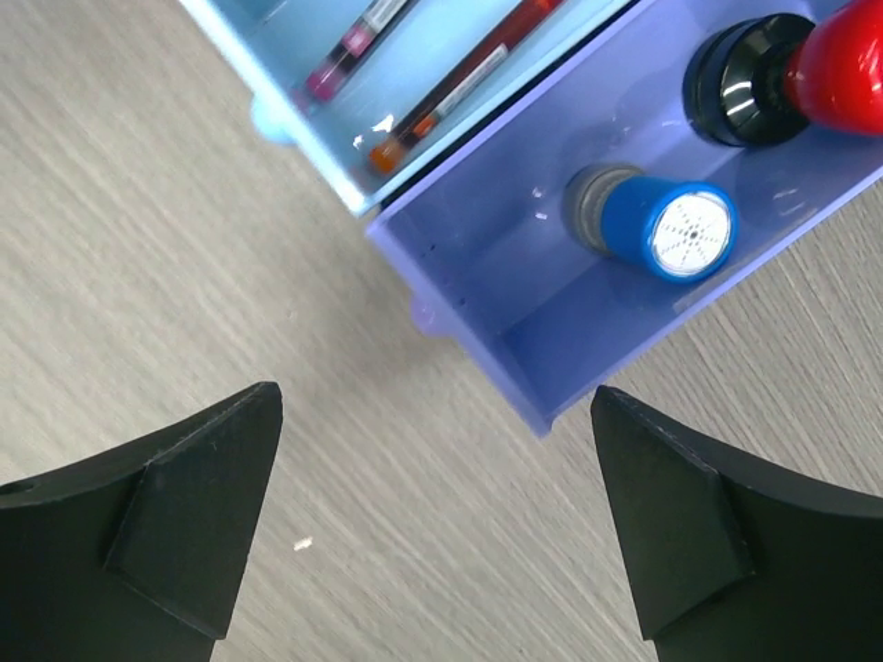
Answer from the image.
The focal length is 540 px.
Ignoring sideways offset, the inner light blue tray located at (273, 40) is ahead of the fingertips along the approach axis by 4.4 in.
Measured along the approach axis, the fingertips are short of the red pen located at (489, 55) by 4.2 in.
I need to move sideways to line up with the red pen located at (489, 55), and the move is 0.7 in to the right.
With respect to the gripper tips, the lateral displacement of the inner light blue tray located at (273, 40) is 2.2 in to the left.
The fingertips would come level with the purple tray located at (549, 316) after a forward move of 1.9 in.
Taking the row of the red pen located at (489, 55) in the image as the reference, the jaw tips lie below it.
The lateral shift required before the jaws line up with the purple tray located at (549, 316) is 1.6 in to the right.
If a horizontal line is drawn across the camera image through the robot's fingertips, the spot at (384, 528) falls below it.
